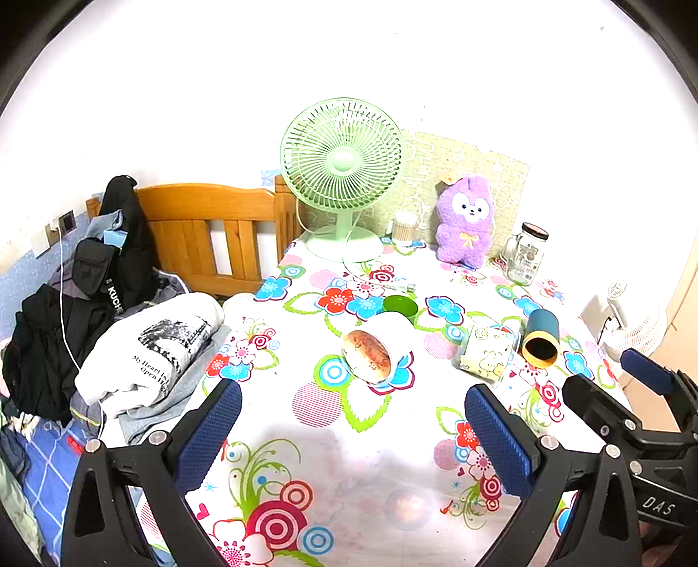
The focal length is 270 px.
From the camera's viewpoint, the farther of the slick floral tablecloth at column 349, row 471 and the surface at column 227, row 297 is the surface at column 227, row 297.
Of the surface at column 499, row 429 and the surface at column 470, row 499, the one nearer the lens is the surface at column 499, row 429.
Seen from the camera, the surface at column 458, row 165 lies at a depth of 0.555 meters.
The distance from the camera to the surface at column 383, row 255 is 0.597 meters.
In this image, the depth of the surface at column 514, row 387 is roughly 0.319 meters.
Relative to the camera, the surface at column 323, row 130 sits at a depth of 0.372 meters.
